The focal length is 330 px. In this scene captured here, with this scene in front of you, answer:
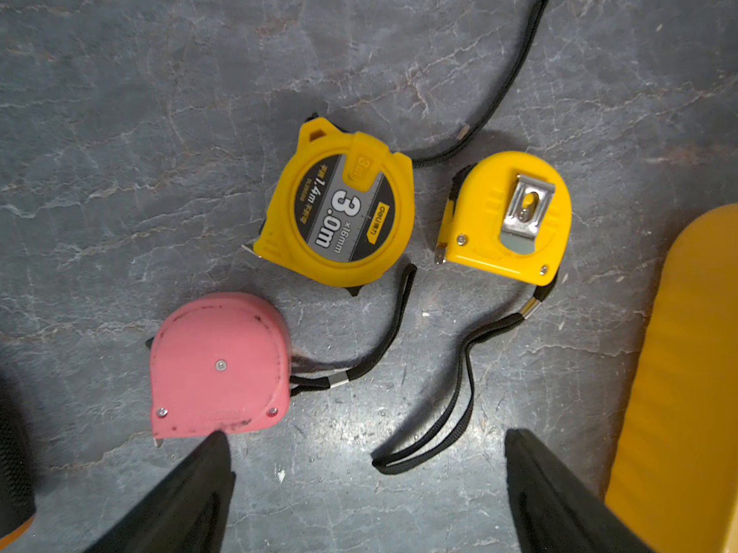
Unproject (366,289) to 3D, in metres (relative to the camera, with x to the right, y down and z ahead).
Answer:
(-0.002, 0.006, 0.170)

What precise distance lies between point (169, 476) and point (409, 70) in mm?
174

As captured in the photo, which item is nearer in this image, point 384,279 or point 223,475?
point 223,475

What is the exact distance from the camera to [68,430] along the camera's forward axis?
0.16 meters

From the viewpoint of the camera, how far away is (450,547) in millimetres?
191

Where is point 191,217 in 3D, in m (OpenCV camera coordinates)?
(-0.084, -0.026, 0.155)

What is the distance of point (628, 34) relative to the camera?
6.79 inches

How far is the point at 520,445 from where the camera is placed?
91 millimetres

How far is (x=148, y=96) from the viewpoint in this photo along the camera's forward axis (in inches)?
5.80

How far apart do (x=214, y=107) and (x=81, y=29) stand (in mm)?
63

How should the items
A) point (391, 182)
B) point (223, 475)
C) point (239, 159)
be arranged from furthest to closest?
point (239, 159), point (391, 182), point (223, 475)

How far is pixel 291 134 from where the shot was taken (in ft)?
0.52

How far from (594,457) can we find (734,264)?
0.12 metres

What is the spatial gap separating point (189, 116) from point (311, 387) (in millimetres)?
132

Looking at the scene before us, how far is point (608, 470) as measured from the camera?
0.20 m

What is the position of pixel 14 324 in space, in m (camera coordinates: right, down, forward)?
(-0.162, 0.020, 0.151)

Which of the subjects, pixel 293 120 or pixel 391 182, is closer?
pixel 391 182

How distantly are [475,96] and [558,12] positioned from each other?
6.0 cm

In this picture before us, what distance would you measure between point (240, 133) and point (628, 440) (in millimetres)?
255

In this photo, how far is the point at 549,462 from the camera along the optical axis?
0.08 m

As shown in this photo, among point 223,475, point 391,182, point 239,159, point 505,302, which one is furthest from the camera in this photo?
point 505,302

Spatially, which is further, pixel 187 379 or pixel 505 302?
pixel 505 302

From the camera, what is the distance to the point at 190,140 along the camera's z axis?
0.15 m
